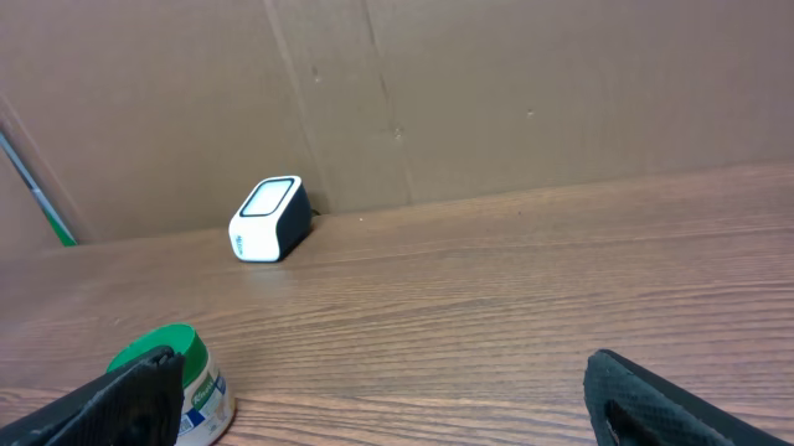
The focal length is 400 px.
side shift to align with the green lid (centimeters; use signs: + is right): -17.3
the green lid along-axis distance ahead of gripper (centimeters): 17.7
